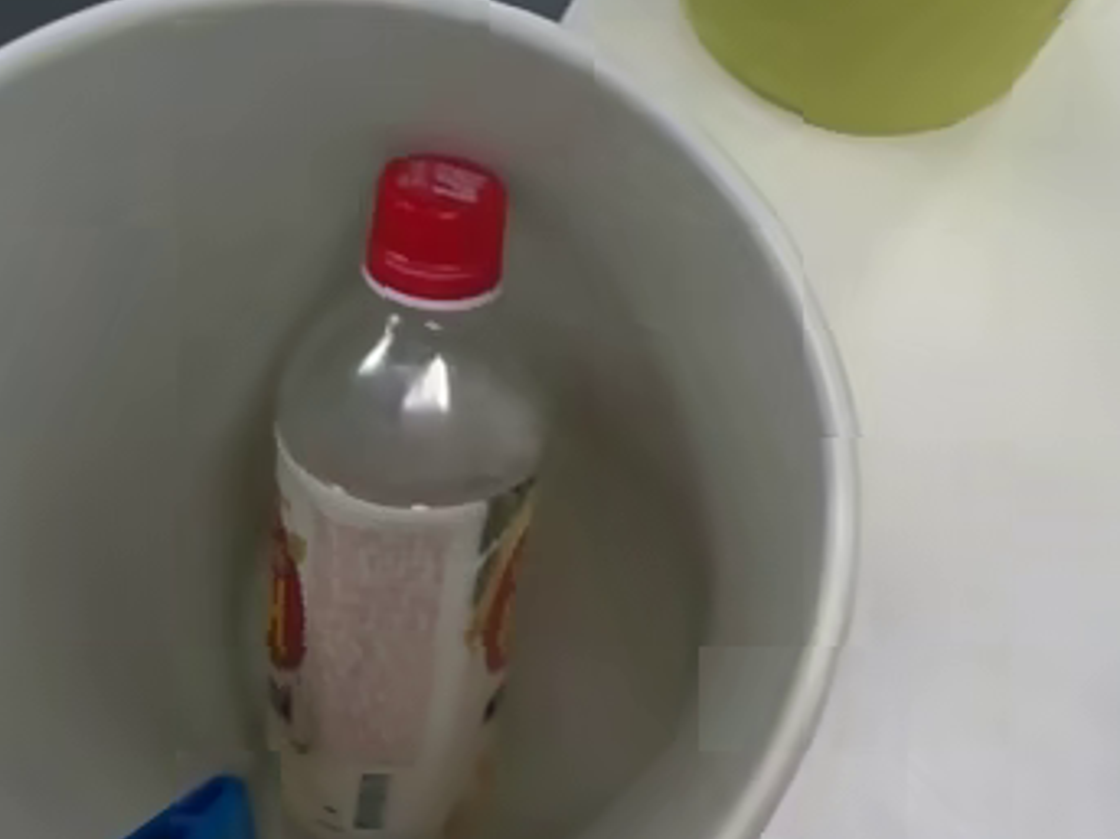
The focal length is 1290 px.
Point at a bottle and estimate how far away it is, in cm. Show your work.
Position in the image: (409, 448)
Edge pixels: (279, 503), (531, 511)
Span in the image = √((531 - 279)² + (511 - 503)²) = 252 px
Physical span ≈ 6.3 cm
Depth = focal length × physical span / span in the image = 1290 × 6.3 / 252 = 32.2 cm
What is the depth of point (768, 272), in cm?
24.6
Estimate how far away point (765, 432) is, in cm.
28.3
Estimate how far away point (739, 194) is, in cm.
24.7
